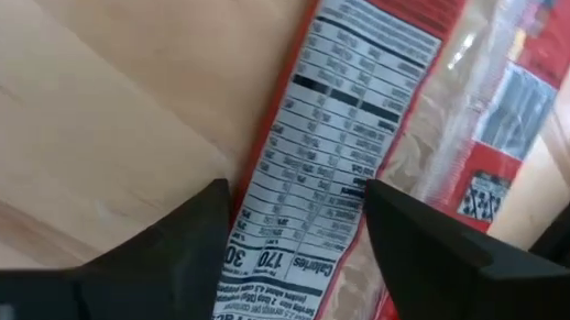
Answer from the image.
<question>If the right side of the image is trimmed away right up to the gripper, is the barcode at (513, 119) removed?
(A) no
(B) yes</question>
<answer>B</answer>
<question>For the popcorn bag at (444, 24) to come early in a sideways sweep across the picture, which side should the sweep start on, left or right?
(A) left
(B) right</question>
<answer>B</answer>
